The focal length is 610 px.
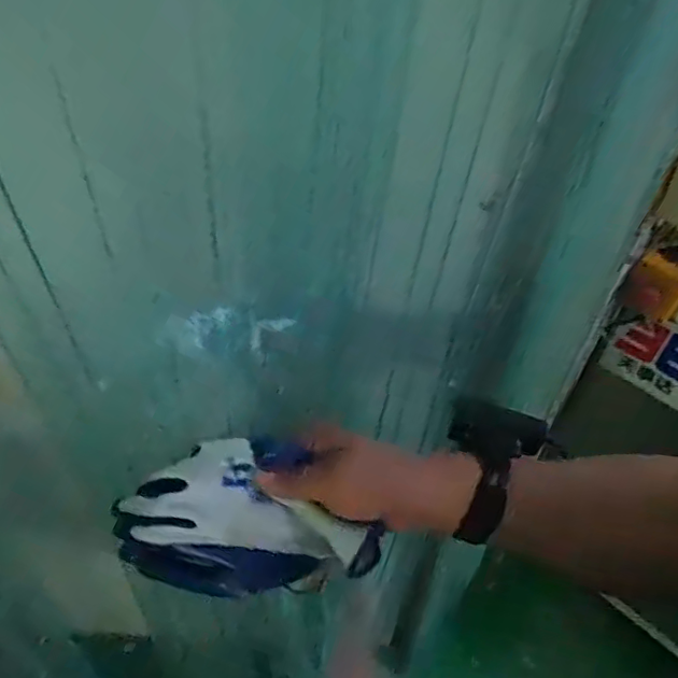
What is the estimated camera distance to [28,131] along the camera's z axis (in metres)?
0.63

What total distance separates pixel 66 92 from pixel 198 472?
407mm

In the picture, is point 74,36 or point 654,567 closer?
point 654,567

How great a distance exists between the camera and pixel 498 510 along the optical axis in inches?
16.80

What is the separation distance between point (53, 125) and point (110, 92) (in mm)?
89

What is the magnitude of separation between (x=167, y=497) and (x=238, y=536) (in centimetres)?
5.3

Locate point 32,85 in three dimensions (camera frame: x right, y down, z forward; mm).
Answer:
(-290, -237, 595)

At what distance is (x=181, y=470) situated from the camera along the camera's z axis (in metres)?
0.40

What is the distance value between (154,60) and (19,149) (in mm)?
220

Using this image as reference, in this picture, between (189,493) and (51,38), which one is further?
(51,38)

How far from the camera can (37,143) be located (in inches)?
25.34

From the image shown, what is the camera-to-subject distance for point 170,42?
19.93 inches

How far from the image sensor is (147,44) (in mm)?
519

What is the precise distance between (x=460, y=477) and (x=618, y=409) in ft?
2.58

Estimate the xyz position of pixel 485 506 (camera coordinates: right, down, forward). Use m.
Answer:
(0.103, 0.119, 0.426)

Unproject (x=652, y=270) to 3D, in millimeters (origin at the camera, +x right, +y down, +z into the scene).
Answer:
(443, -93, 887)

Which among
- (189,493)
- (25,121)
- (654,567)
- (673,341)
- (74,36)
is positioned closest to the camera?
(189,493)

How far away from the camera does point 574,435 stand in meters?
1.15

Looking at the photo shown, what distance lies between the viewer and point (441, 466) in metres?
0.43

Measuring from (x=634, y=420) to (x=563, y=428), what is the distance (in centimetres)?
12.2

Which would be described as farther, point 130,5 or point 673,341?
point 673,341

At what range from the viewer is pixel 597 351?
1.07 m

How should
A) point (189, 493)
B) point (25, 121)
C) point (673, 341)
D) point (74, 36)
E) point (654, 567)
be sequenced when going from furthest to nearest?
1. point (673, 341)
2. point (25, 121)
3. point (74, 36)
4. point (654, 567)
5. point (189, 493)
